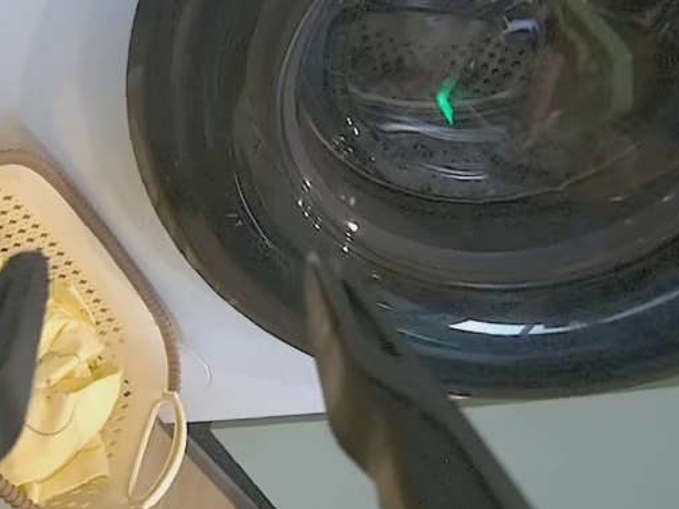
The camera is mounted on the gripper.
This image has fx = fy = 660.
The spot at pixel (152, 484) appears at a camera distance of 54.4 cm.
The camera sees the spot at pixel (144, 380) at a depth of 60.4 cm.
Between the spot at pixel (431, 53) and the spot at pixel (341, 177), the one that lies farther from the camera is the spot at pixel (341, 177).
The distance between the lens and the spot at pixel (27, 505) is 41.7 cm.
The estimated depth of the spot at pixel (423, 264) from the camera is 54.3 cm.
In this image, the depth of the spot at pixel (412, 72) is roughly 45.8 cm.
